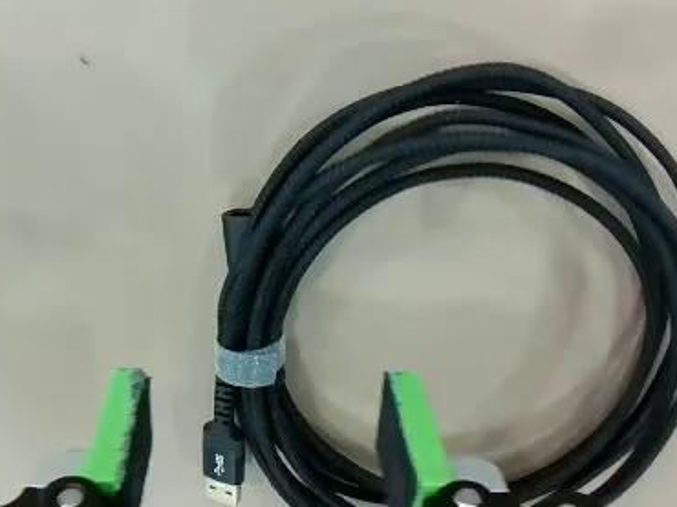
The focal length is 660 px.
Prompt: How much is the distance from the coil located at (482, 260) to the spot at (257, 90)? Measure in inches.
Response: 3.2 inches

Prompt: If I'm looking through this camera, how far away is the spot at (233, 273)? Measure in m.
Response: 0.181 metres

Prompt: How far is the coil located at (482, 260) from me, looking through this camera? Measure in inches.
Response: 7.6 inches

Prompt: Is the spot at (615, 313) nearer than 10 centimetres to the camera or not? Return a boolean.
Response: false

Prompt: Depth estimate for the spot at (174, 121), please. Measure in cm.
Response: 18.5 centimetres

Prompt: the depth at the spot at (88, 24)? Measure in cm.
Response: 17.6 centimetres

